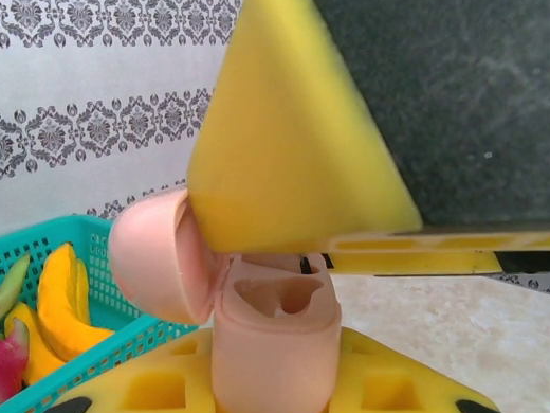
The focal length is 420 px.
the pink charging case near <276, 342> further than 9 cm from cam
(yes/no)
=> No
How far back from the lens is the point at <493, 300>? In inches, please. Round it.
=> It's about 20 in away.
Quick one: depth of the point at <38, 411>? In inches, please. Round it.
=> Close to 10 in.
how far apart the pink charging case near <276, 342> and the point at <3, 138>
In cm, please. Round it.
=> Estimated: 49 cm.
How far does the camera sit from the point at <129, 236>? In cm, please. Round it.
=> 6 cm.
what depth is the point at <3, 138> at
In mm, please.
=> 439 mm, roughly.
